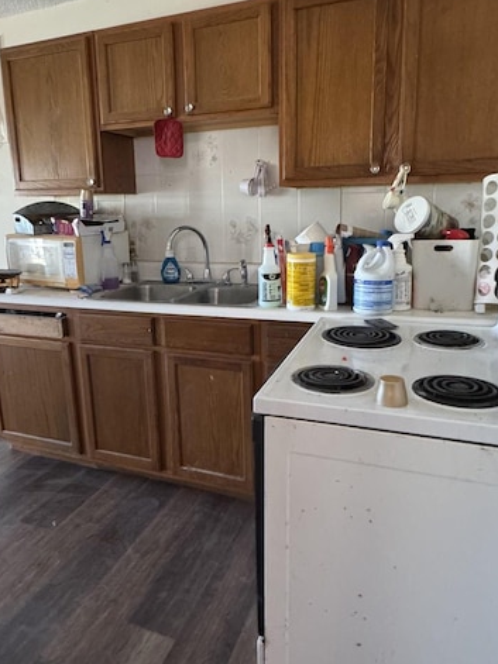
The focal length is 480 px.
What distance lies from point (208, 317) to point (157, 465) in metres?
0.81

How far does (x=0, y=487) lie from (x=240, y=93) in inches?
85.7

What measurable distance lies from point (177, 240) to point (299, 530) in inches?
75.9

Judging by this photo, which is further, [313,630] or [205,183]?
[205,183]

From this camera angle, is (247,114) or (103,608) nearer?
(103,608)

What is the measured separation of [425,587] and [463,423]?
0.35m

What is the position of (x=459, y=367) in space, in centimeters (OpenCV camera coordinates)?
(53, 8, 126)

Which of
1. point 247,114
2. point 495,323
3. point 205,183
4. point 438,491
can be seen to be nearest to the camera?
point 438,491

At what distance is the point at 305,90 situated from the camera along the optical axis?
1940 mm

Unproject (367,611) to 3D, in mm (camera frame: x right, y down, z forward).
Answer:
(246, 580, 1076)

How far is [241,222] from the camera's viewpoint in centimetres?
251

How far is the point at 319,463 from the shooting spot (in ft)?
3.37

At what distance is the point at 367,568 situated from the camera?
105 centimetres

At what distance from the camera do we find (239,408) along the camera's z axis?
2097mm

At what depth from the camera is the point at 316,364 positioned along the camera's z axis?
126 cm

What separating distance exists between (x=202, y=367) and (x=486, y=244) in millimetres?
1213

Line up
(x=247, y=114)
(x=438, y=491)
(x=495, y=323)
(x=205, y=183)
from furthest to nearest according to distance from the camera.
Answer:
1. (x=205, y=183)
2. (x=247, y=114)
3. (x=495, y=323)
4. (x=438, y=491)

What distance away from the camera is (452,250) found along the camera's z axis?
1765mm

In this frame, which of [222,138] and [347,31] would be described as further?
[222,138]

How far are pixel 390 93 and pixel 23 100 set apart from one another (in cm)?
191

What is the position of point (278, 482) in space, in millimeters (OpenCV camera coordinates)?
(61, 317, 1066)

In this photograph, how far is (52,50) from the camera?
91.6 inches

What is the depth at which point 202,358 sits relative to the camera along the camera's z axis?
2094 mm
